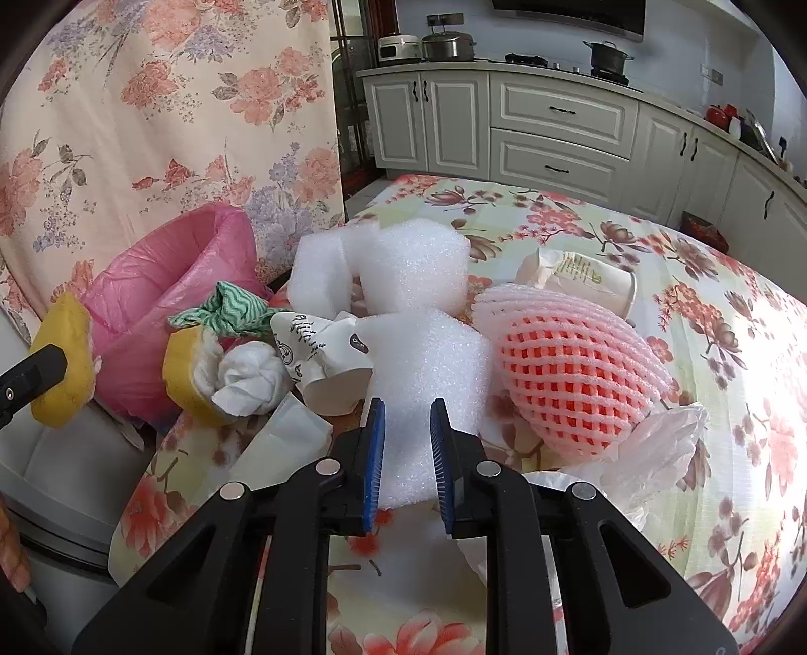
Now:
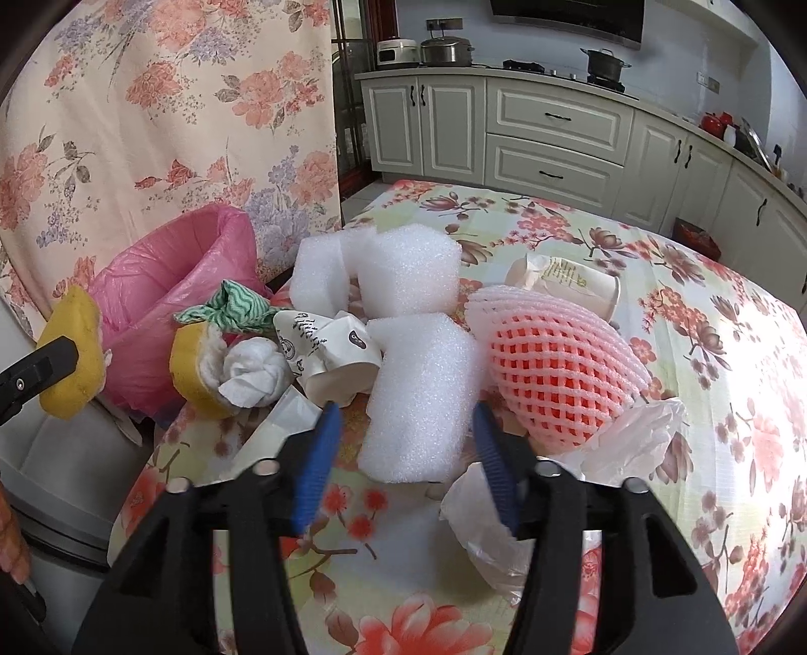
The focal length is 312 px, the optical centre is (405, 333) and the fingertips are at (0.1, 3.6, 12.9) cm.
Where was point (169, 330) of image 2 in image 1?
[164, 334]
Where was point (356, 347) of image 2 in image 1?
[358, 352]
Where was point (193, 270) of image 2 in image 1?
[188, 272]
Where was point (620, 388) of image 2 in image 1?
[639, 392]
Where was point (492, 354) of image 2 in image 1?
[502, 359]
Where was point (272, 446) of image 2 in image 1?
[269, 456]
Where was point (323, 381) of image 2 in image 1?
[322, 388]
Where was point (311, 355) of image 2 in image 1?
[310, 360]
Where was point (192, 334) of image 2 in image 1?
[186, 339]
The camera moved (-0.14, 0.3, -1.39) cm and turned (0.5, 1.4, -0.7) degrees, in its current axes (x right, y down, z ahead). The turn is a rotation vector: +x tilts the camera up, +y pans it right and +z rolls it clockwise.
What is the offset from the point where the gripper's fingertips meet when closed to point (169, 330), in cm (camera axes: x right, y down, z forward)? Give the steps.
Match in image 1: (164, 334)
Lens distortion: too large to triangulate
Depth: about 19.3 cm
Right of the camera: about -18.6 cm
Down from the camera: about -0.2 cm
Offset = (right, down, depth) - fingertips = (-18.6, -0.2, 19.3) - (0.1, 3.6, 12.9) = (-18.7, -3.8, 6.4) cm
Would the fingertips close on that exact spot? no
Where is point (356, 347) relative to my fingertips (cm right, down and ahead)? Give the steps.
Match in image 1: (358, 352)
Lens distortion: small
With the camera's turn undone = (358, 352) rotated by (-0.5, -1.4, 0.7) degrees = (350, 354)
Parallax in y = 354 - 347 = 7 px, too small to triangulate
Depth: about 18.1 cm
Right of the camera = (x - centre x) * depth / focal length = (356 - 405) * 18.1 / 312 = -2.8 cm
Down from the camera = (y - centre y) * depth / focal length = (347 - 333) * 18.1 / 312 = 0.8 cm
Offset = (right, down, depth) - fingertips = (-2.8, 0.8, 18.1) - (0.1, 3.6, 12.9) = (-2.9, -2.8, 5.2) cm
Would the fingertips close on that exact spot? no
